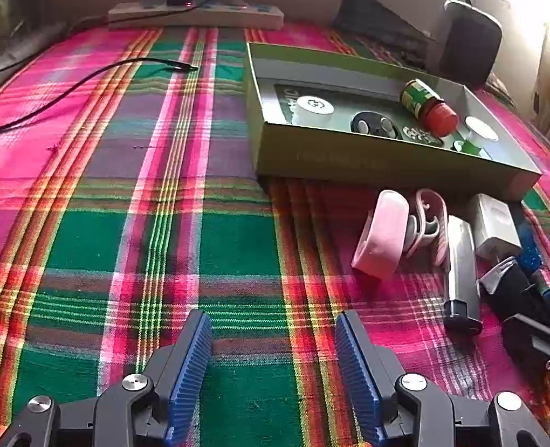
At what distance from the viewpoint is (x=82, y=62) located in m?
0.280

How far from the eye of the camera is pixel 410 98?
0.914ft

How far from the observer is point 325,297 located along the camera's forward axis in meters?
0.144

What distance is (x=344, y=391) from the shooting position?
11.6cm

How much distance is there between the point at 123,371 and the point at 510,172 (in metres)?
0.274

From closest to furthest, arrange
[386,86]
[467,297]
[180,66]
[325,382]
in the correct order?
[325,382] → [467,297] → [180,66] → [386,86]

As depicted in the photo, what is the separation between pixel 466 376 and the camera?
125 mm

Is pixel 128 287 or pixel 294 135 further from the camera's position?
pixel 294 135

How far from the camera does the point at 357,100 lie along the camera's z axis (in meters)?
0.284

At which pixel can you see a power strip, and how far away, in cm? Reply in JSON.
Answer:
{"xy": [197, 15], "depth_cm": 39.1}

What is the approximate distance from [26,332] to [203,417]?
82 millimetres

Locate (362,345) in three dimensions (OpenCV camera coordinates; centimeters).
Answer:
(2.6, 3.6, 9.2)

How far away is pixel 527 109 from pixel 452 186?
57.5 centimetres

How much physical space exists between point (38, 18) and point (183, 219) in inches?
21.21

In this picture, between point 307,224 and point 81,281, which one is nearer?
point 81,281

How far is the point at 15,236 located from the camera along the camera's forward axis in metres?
0.133

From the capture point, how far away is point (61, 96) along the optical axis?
21.1 cm

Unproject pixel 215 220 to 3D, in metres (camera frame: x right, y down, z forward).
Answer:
(-0.030, -0.002, 0.163)
